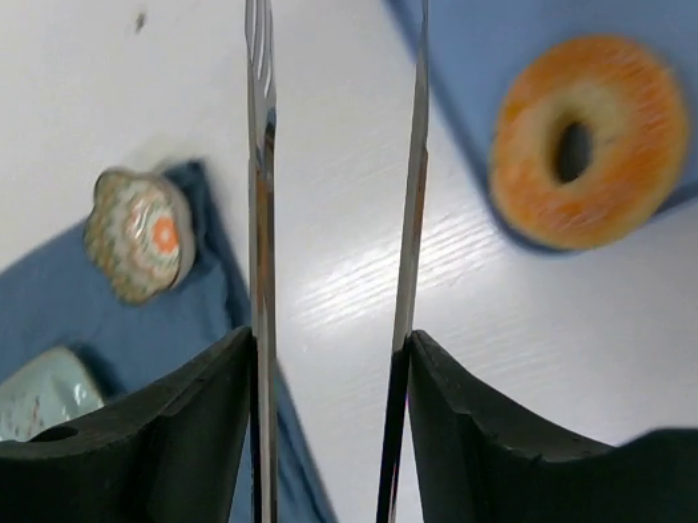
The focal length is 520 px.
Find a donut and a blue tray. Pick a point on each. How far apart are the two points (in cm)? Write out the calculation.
Donut: pixel (637, 131), depth ≈ 22.0 cm
Blue tray: pixel (604, 11), depth ≈ 25.2 cm
Gap across the image ≈ 6.7 cm
Depth gap = 25.2 − 22.0 = 3.2 cm
Distance = √(gap across the image² + depth gap²) = √(6.7² + 3.2²) = 7.4 cm
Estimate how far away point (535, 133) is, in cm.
24.3
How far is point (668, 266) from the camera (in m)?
0.255
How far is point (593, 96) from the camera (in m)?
0.229
